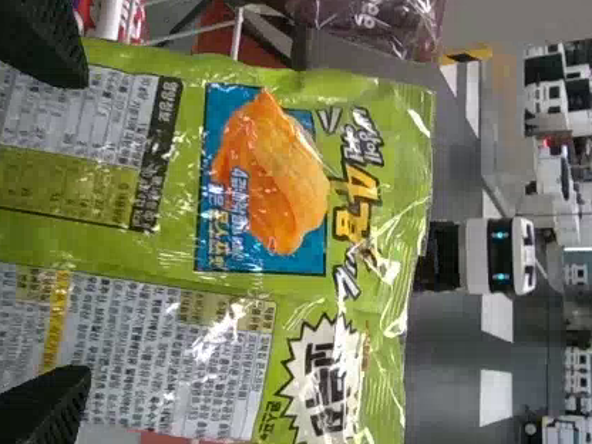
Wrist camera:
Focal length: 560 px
(1) What depth would a depth sensor at the camera report for point (x=417, y=37) (millimetres)? Reply in plain English.
Solution: About 231 mm.
(2) How far into the scene is the bag at (x=171, y=242), counting from the camera (millimetres)? Reply in plain English.
Solution: The bag at (x=171, y=242) sits about 197 mm away.
(3) Okay, point (x=39, y=114) versus point (x=456, y=252): which one's closer to the camera? Reply in plain English.
Solution: Pretty sure it's point (x=39, y=114).
(4) Find the distance between point (x=315, y=299) and the camera. Use millimetres. Reply in plain English.
Solution: Around 206 mm.
